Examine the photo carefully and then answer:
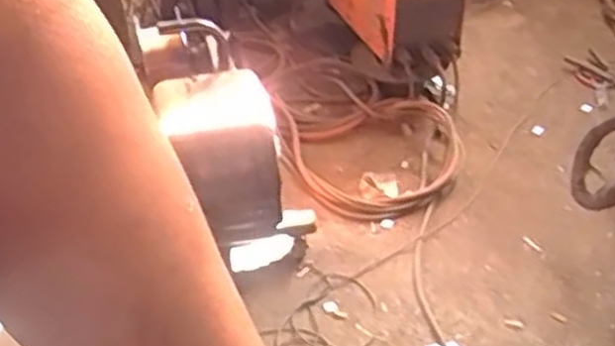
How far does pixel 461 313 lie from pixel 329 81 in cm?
100.7

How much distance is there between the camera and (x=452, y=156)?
2208 mm

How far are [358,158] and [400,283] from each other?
51.4 cm

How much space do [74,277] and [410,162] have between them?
1956mm

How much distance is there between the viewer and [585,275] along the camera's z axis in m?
1.79

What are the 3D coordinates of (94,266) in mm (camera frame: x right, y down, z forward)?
(-74, 32, 273)

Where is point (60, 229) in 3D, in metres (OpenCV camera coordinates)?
(-0.083, 0.019, 0.266)

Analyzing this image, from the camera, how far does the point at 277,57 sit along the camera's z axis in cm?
269.2

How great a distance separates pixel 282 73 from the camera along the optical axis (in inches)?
102.96

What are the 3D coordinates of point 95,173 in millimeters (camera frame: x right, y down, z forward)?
(-72, 0, 266)

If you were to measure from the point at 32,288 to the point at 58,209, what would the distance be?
3.7cm

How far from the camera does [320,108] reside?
93.39 inches

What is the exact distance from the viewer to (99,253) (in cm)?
27.2

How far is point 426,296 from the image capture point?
1.72 metres

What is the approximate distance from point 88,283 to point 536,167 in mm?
2024

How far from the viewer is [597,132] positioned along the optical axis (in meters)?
1.91

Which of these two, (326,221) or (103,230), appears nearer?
(103,230)

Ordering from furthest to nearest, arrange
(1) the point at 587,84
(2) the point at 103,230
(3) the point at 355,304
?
(1) the point at 587,84 > (3) the point at 355,304 > (2) the point at 103,230

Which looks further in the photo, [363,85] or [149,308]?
[363,85]

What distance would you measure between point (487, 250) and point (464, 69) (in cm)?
103.1

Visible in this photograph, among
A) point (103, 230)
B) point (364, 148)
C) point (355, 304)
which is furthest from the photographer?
point (364, 148)

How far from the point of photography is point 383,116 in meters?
2.32

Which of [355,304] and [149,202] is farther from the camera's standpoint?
[355,304]
